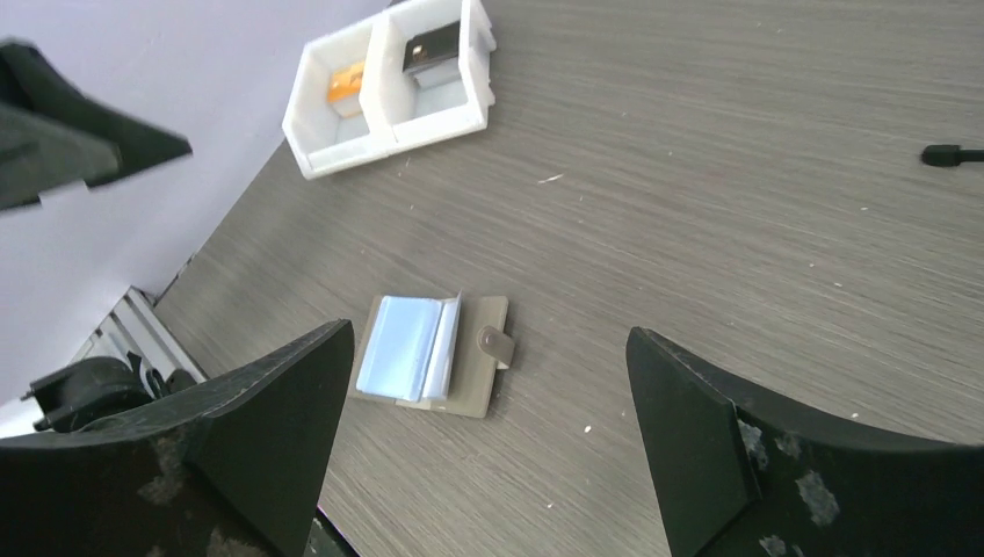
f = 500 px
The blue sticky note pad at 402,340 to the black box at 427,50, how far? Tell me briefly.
Estimated: 34.9 centimetres.
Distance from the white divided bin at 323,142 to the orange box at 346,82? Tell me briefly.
I'd say 8.5 centimetres.
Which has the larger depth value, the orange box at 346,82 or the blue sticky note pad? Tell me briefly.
The orange box.
